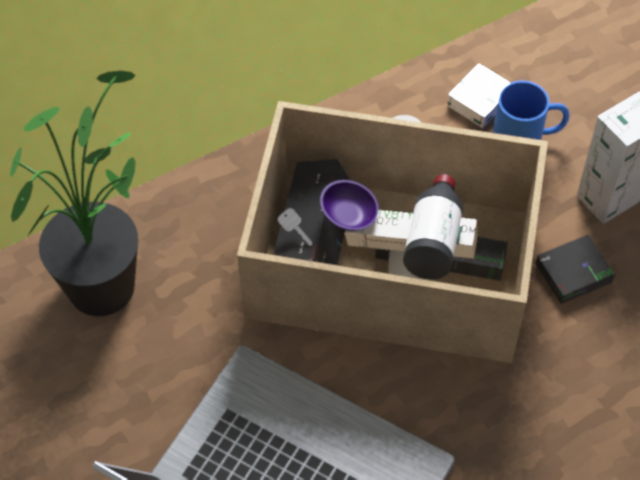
Prompt: Q: distance between the surface at (x=51, y=204) and the bowl seen at (x=349, y=205)?
a) 1.40 m b) 0.71 m c) 2.78 m d) 0.36 m
Response: a)

Prompt: the depth at the bowl seen at (x=349, y=205)?
a) 12.29 m b) 6.58 m c) 1.89 m d) 3.53 m
Response: c)

Prompt: The key seen at (x=292, y=223) is how far from the camera?
a) 1.88 m b) 2.65 m
Response: a)

Prompt: i need the depth for the box seen at (x=477, y=95)
a) 1.27 m b) 0.47 m c) 2.09 m d) 0.77 m
Response: c)

Prompt: Depth reading at the surface at (x=51, y=204)?
a) 0.65 m b) 3.12 m c) 6.84 m d) 1.43 m
Response: b)

Prompt: What distance separates the key seen at (x=292, y=223) from the mug seen at (x=526, y=107)?
a) 0.10 m b) 0.21 m c) 0.43 m d) 0.05 m
Response: c)

Prompt: Would you say the surface at (x=28, y=138) sits under 1 m away from the camera?
a) No b) Yes
Response: a)

Prompt: From where this photo was taken, how far away is the mug seen at (x=526, y=107)?
a) 2.05 m b) 2.93 m
Response: a)

